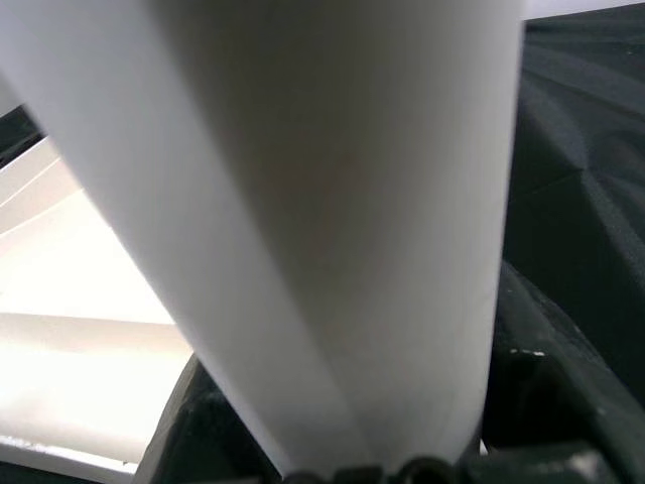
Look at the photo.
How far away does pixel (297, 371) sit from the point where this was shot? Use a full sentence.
The distance from the camera to pixel (297, 371) is 6.4 centimeters.
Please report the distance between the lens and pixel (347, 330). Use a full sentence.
The estimated depth of pixel (347, 330) from the camera is 6.0 centimeters.
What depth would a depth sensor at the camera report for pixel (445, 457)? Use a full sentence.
From where the picture was taken, pixel (445, 457) is about 6.1 centimeters away.
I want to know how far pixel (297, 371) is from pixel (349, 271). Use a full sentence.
As the crow flies, pixel (297, 371) to pixel (349, 271) is 2.0 centimeters.
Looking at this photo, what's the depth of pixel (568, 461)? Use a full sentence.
Pixel (568, 461) appears at a camera distance of 5.4 centimeters.
